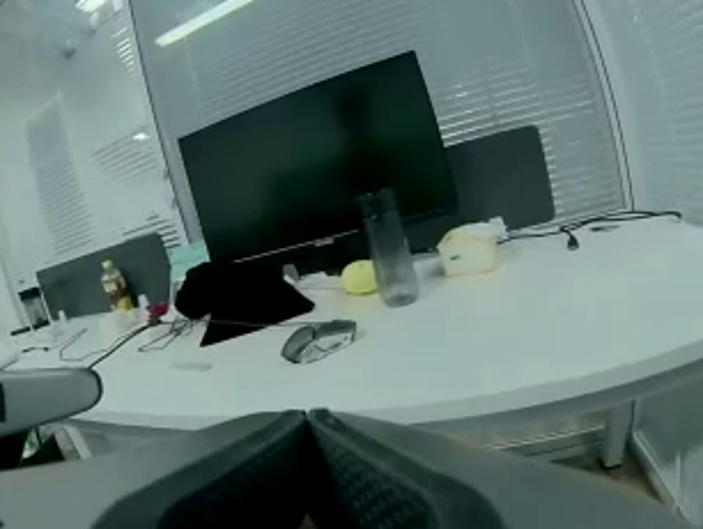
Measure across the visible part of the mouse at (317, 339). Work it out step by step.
True span ~ 10.9 cm
Opposite edges: (284, 356), (352, 322)
Apparent span = sqrt((352 - 284)**2 + (356 - 322)**2) = 76 px
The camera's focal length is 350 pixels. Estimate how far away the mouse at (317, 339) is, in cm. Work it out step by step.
Depth = focal length * true span / apparent span = 350 * 10.9 / 76 = 50.2 cm
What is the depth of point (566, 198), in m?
0.747
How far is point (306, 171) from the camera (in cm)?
77.5
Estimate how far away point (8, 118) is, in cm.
133.8
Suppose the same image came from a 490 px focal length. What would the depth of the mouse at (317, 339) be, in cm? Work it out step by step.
Depth = focal length * true span / apparent span = 490 * 10.9 / 76 = 70.3 cm
